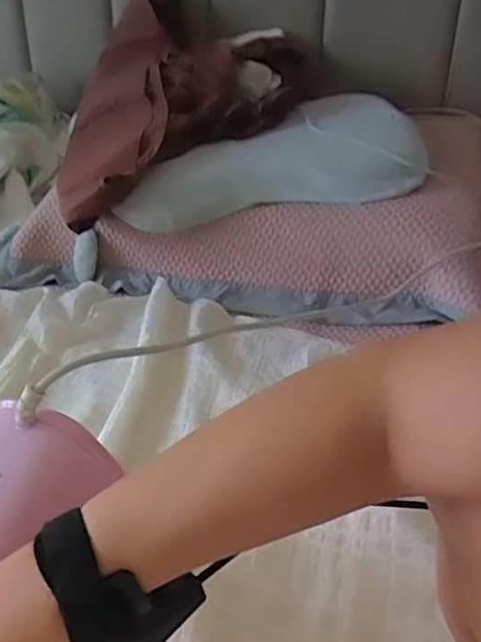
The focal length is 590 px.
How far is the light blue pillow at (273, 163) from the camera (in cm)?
69.5
